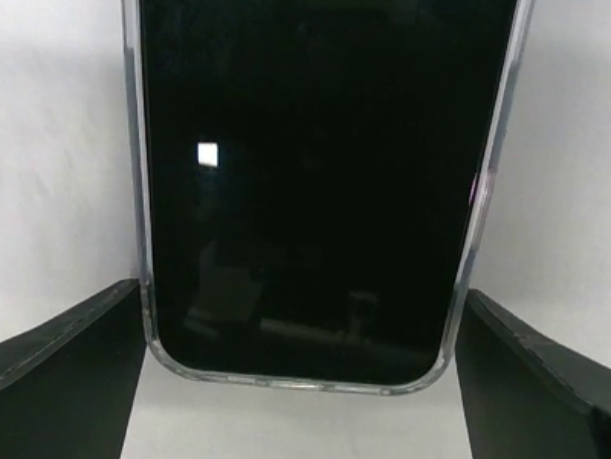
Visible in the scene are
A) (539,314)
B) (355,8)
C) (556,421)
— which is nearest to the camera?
(556,421)

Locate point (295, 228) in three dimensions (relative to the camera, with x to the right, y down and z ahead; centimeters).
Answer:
(-0.2, 0.0, 12.9)

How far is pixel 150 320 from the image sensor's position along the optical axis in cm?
14.1

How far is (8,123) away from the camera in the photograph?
0.130m

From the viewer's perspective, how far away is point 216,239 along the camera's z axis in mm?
130

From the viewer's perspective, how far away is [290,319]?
139 mm

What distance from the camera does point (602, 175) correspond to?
13.5cm

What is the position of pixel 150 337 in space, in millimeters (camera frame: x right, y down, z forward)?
(-37, 26, 144)

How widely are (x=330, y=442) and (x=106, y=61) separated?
0.121 m

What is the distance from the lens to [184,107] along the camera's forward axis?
0.118 metres

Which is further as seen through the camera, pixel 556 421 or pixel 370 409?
pixel 370 409

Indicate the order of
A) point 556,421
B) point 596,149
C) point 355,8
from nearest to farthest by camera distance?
1. point 556,421
2. point 355,8
3. point 596,149

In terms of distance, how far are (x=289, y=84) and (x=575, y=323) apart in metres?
0.099

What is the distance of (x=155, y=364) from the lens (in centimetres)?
16.3

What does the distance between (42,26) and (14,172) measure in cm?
3.4

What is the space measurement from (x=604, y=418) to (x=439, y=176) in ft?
0.204

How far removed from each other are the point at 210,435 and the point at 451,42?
0.417ft

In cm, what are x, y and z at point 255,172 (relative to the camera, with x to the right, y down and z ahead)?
(-1.0, -1.2, 12.4)

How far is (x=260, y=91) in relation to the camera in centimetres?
11.6

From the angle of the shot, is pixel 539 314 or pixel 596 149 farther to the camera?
pixel 539 314

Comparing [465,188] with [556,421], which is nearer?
[556,421]

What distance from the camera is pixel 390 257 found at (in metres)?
0.131

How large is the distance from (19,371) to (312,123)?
0.221 ft
